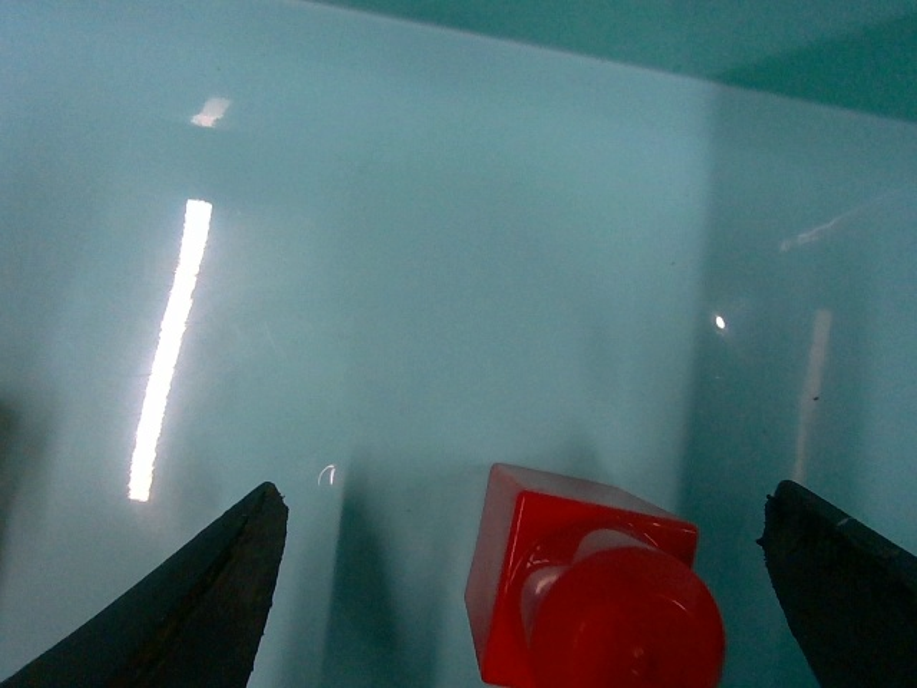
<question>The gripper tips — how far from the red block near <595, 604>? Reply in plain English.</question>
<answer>The gap from the gripper tips to the red block near <595, 604> is around 31 mm.</answer>
